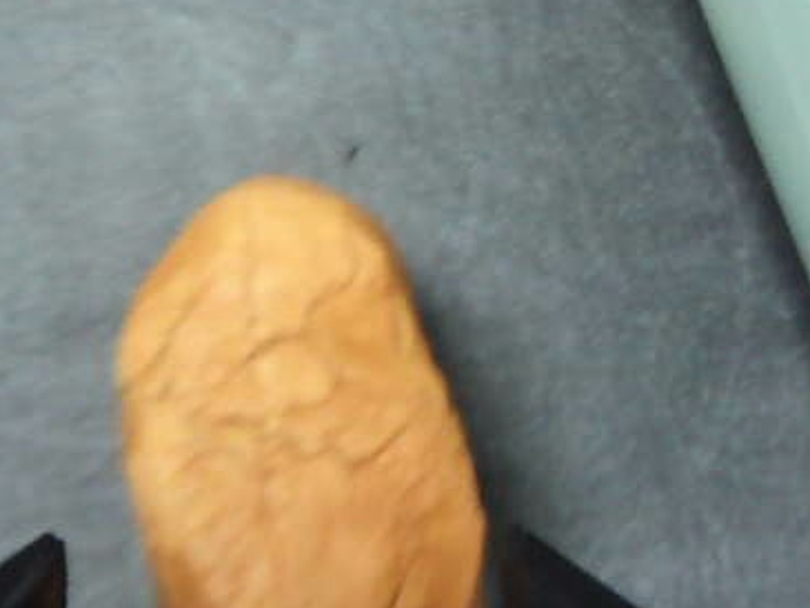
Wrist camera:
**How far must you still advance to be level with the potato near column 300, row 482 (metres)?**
Around 0.016 metres to go.

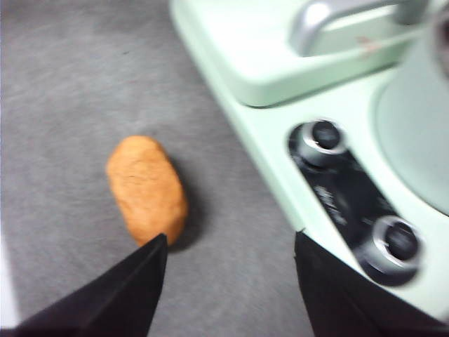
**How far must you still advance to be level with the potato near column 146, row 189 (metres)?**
Around 0.109 metres to go.

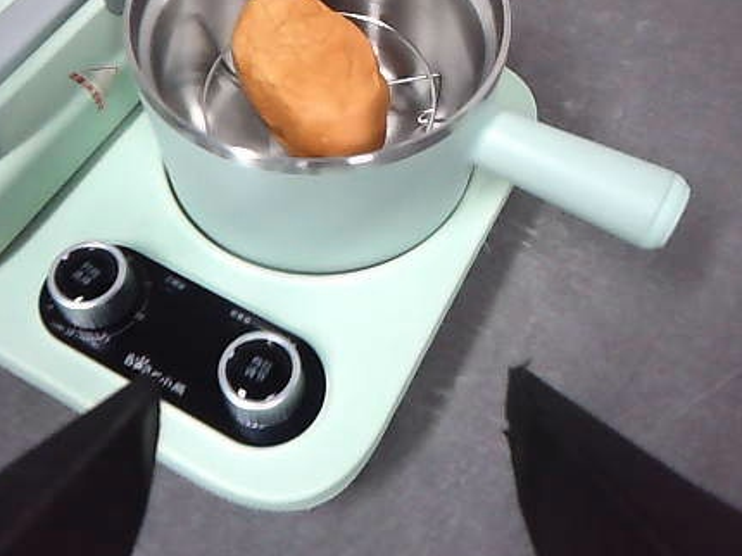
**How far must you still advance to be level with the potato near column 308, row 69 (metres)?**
Around 0.202 metres to go.

